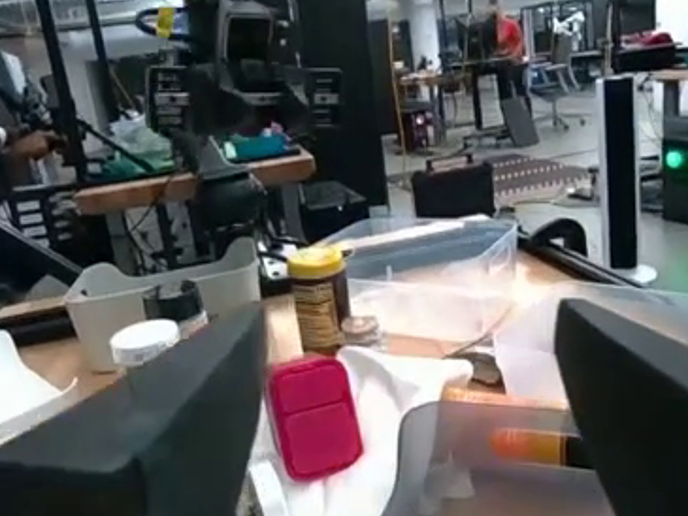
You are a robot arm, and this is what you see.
### Let me know the depth of the surface at <61, 368>. Answer in a sentence.
Seen from the camera, the surface at <61, 368> lies at a depth of 669 millimetres.

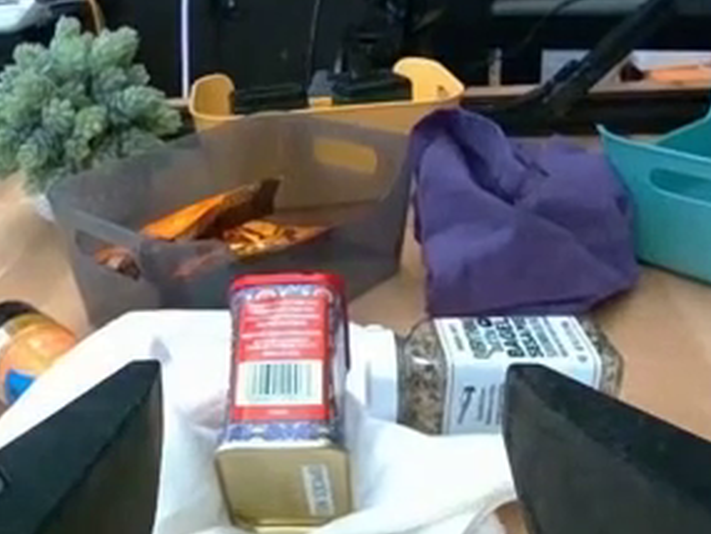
### Let me know the depth of the surface at <11, 343>. Answer in a sentence.
Seen from the camera, the surface at <11, 343> lies at a depth of 372 millimetres.

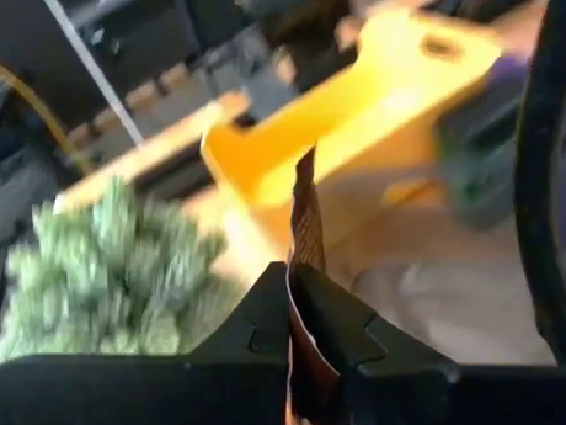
### Let me know the depth of the surface at <26, 118>. Answer in a sentence.
Seen from the camera, the surface at <26, 118> lies at a depth of 1846 millimetres.

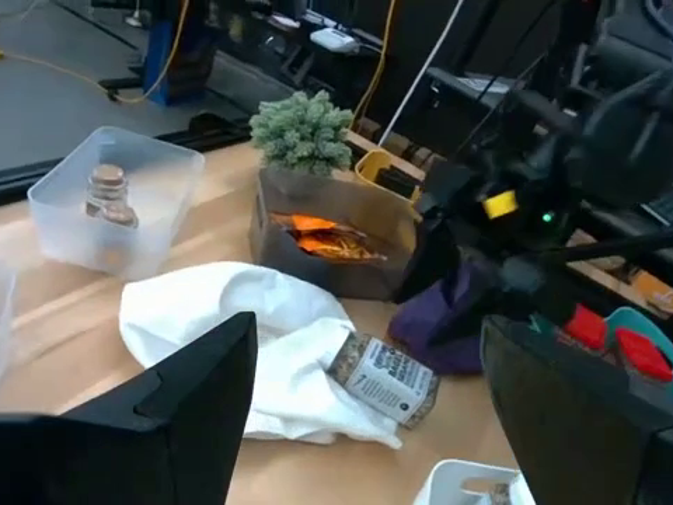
### Let me know the depth of the surface at <596, 307>. Answer in a sentence.
Seen from the camera, the surface at <596, 307> lies at a depth of 746 millimetres.

